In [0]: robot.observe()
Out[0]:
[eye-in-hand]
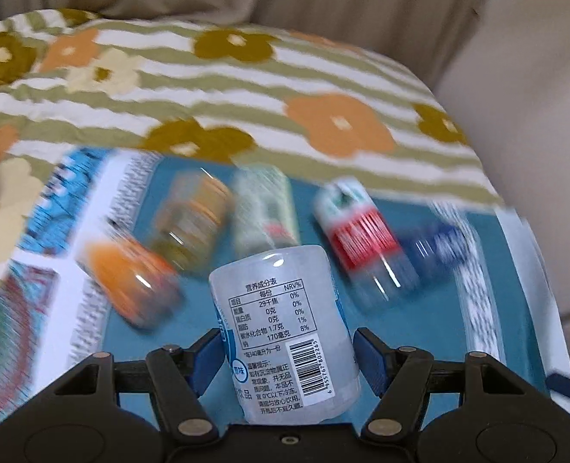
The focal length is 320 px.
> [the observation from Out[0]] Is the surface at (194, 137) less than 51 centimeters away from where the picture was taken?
No
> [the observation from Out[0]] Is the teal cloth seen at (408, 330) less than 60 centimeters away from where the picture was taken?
Yes
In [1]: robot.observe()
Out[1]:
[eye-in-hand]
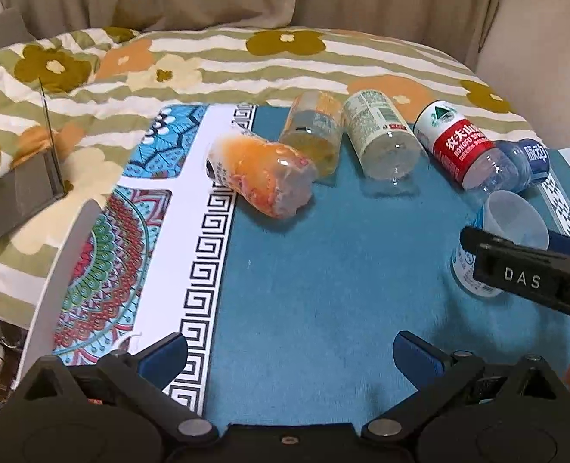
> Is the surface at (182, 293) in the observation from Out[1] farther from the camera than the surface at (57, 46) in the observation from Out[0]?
No
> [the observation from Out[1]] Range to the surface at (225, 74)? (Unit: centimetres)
84.0 centimeters
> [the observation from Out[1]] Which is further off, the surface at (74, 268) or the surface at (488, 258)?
The surface at (74, 268)
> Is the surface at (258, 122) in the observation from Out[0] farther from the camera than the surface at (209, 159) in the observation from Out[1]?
Yes
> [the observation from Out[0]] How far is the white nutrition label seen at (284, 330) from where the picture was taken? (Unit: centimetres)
11.7 centimeters
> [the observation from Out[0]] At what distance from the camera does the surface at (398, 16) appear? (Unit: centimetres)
108.1 centimeters
